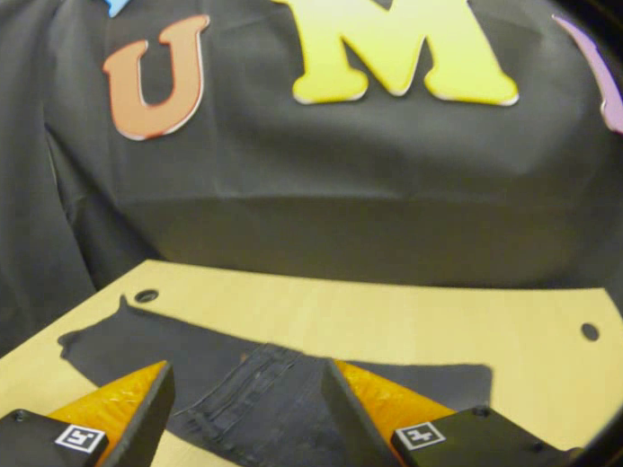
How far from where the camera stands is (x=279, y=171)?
53.0 centimetres

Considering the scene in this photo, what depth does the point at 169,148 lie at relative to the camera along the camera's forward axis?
60.9cm

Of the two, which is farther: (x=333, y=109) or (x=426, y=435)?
(x=333, y=109)

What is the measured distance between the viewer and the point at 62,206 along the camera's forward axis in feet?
2.138

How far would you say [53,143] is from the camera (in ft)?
1.912

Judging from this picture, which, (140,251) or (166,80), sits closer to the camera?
(166,80)

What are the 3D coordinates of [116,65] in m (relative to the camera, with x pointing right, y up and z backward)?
(-0.485, 0.543, -0.537)

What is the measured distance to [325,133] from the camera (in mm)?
474

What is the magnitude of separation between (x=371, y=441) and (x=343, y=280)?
50.1cm

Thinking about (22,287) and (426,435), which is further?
(22,287)

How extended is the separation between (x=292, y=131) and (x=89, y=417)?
52.0 cm

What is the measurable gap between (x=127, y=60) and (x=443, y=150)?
783mm

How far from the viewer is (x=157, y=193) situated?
0.659 metres

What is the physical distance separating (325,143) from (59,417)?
50.6 cm

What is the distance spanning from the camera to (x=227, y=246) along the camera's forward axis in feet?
2.086

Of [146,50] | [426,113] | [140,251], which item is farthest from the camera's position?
[140,251]

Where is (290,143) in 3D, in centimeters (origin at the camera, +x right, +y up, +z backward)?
(-3.1, 18.4, -50.4)

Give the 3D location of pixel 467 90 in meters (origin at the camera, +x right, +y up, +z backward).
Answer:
(0.259, 0.251, -0.359)

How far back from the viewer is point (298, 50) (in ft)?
1.438

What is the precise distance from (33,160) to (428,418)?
1.051 meters

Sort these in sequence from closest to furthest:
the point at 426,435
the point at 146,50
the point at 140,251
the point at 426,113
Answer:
the point at 426,435
the point at 426,113
the point at 146,50
the point at 140,251

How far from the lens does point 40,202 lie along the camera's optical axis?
61.1cm

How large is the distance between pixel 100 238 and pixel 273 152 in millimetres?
633
